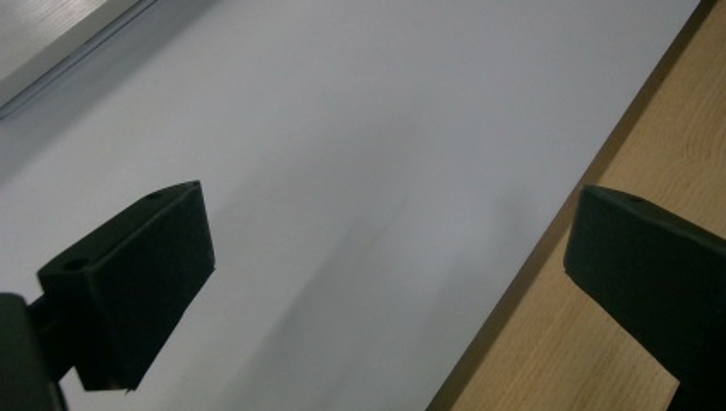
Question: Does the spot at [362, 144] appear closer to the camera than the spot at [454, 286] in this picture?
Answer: No

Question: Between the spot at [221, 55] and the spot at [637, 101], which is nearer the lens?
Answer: spot at [637, 101]

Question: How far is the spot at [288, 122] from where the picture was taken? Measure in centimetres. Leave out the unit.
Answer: 16.5

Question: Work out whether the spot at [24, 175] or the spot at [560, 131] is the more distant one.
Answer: spot at [24, 175]

